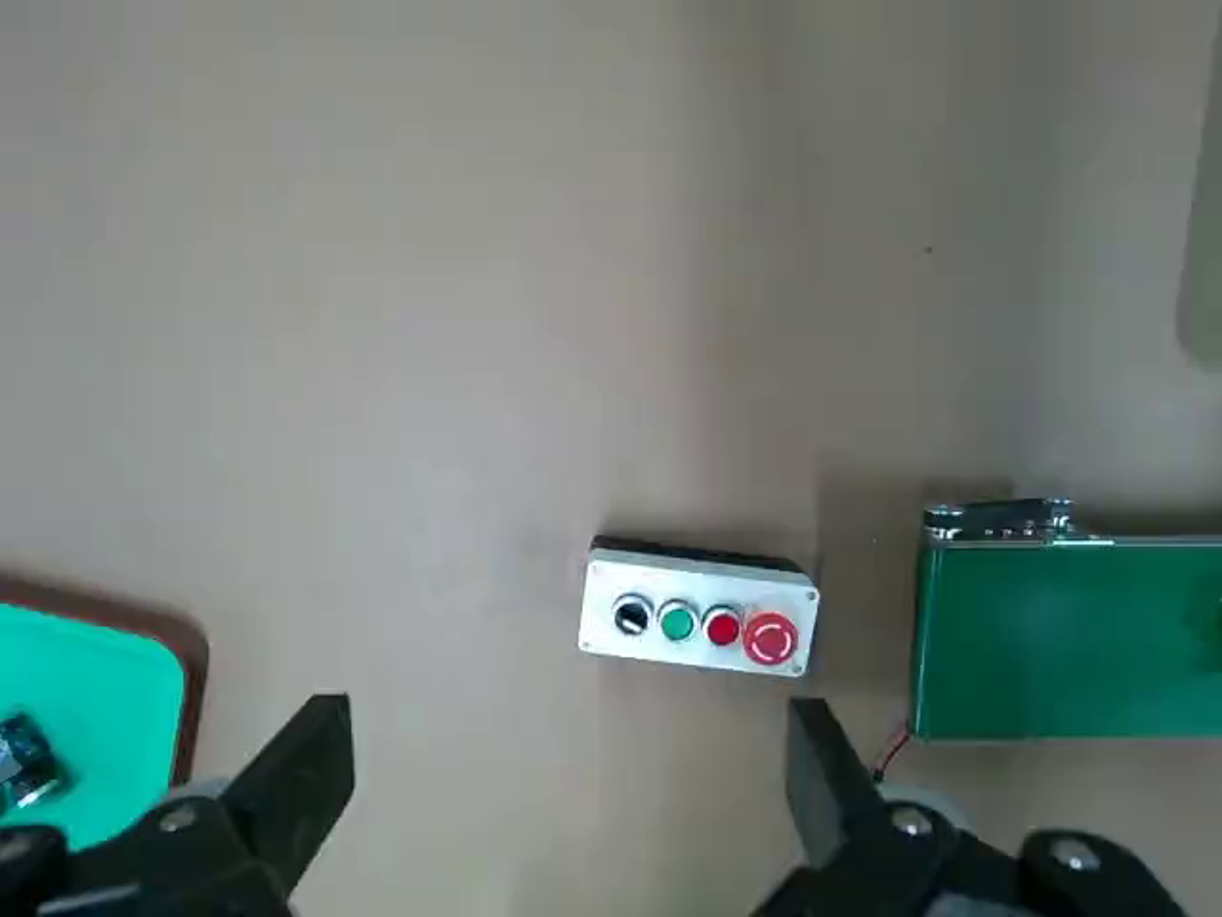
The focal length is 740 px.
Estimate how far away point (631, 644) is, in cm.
54.0
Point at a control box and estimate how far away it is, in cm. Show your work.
Position in the image: (711, 610)
Endpoints: (585, 593), (815, 621)
Size in pixels = √((815 − 585)² + (621 − 593)²) = 232 px
True size ≈ 16.9 cm
Distance = focal length × true size ÷ size in pixels = 740 × 16.9 ÷ 232 = 53.9 cm
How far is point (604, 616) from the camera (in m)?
0.539
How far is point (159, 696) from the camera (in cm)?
60.3
